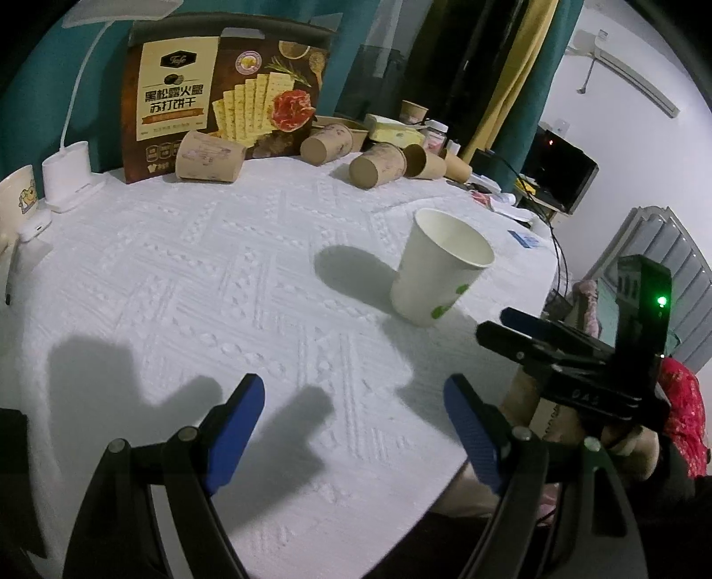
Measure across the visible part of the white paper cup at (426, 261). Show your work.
Real size ≈ 5.8 cm
Endpoints: (406, 242), (461, 294)
Size in pixels = sqrt((461 - 406)^2 + (294 - 242)^2) = 76 px
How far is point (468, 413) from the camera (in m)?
0.088
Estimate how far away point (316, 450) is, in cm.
14.5
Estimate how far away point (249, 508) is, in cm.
11.0
